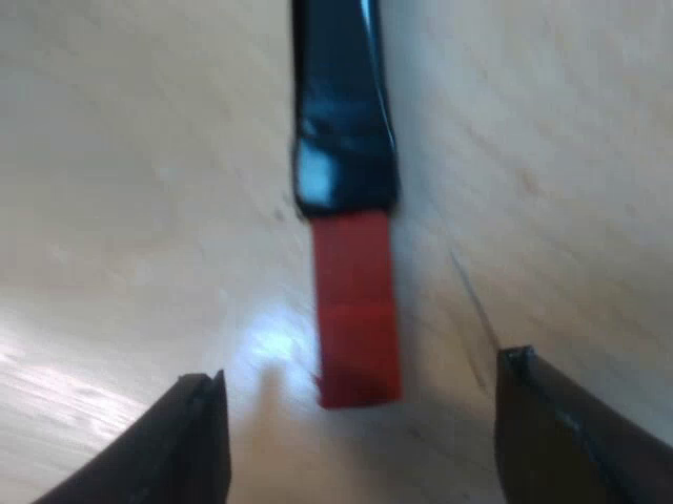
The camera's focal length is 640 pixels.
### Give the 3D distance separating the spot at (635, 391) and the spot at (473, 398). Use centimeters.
4.3 cm

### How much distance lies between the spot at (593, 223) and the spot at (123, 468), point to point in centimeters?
13.9 cm

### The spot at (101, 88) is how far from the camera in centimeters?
17.9 cm

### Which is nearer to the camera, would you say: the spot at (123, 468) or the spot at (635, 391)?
The spot at (123, 468)

